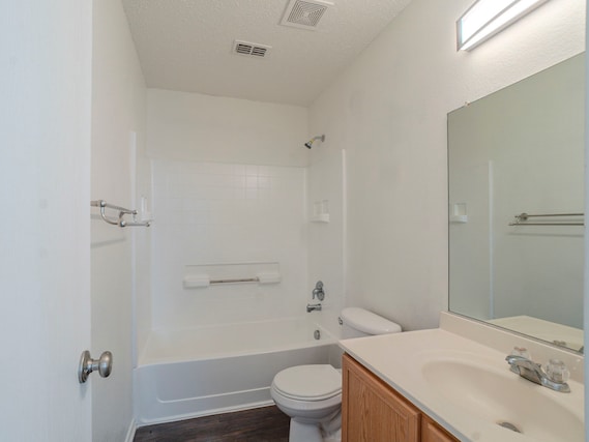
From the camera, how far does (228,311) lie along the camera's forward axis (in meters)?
2.75

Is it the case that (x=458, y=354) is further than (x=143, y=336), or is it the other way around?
(x=143, y=336)

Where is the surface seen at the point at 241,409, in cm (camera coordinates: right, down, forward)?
(-39, 137, 205)

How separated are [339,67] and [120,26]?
1459 millimetres

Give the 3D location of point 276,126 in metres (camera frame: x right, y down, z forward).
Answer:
(-0.18, -0.96, 2.88)

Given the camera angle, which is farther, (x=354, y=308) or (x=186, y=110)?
(x=186, y=110)

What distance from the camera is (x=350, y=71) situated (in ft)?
6.99

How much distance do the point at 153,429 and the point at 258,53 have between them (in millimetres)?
2658

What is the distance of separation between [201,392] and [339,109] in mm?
2403

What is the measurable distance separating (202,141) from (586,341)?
2.78 meters

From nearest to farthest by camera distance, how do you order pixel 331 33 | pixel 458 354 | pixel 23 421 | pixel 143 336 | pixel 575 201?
pixel 23 421 < pixel 575 201 < pixel 458 354 < pixel 331 33 < pixel 143 336

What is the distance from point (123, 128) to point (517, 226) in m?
2.00

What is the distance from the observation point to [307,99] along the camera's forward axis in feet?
9.09

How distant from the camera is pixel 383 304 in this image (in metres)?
1.74

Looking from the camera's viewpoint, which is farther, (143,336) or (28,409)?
(143,336)

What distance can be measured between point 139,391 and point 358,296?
1649 mm

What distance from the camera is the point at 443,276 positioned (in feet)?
4.39

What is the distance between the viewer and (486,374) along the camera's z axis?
0.96 metres

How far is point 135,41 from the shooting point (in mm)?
1842

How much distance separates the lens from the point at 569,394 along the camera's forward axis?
789 millimetres

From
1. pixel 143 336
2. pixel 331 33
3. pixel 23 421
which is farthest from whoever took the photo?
pixel 143 336

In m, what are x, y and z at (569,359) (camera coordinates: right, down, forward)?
(0.83, 0.42, 0.87)

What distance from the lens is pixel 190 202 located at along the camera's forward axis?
269cm
